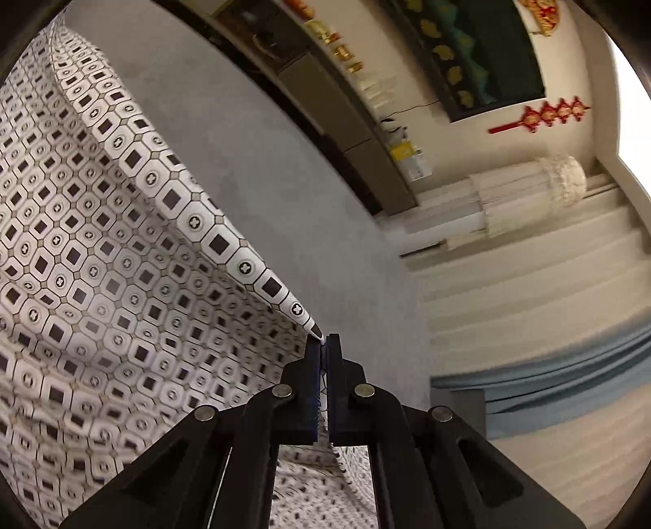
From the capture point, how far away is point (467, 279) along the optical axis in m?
1.676

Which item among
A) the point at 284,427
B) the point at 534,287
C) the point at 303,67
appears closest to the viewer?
the point at 284,427

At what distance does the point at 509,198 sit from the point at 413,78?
1.080 m

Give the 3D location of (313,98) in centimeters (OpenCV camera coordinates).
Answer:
(-3.8, -97.0, 110.4)

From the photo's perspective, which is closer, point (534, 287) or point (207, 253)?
point (207, 253)

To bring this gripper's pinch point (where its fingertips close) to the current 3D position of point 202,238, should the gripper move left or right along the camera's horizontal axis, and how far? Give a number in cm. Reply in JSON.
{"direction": "left", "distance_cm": 4.9}

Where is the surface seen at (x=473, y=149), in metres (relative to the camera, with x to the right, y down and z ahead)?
(1.218, -1.017, 1.532)

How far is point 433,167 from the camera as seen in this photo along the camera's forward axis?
176.3 centimetres

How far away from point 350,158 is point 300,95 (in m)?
0.516

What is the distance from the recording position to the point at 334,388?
0.266 ft

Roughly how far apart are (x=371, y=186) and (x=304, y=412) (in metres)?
1.722

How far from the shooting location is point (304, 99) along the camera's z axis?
1113 millimetres

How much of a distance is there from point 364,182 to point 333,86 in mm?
722

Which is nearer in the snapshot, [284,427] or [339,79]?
[284,427]

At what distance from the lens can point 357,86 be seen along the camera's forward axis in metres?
1.146

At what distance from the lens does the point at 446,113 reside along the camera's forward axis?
1285 millimetres

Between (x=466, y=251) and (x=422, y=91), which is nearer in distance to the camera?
(x=422, y=91)

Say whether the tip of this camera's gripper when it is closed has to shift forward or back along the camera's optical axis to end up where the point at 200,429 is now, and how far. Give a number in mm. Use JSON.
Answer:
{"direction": "back", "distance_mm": 75}

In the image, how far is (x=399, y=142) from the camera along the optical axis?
1459mm

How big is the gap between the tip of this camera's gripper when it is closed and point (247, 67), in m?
1.502

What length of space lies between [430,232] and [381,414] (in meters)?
1.982

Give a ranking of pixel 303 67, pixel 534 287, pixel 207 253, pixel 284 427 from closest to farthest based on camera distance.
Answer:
pixel 284 427 → pixel 207 253 → pixel 303 67 → pixel 534 287

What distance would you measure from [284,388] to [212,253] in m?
0.061

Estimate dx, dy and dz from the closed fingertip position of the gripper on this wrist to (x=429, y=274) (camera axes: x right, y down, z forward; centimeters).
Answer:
(88.9, -5.7, 177.2)

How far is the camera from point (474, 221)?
161.4 cm

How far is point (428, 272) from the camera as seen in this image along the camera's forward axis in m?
1.917

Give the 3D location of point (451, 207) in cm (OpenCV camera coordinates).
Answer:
(98.8, -53.2, 166.2)
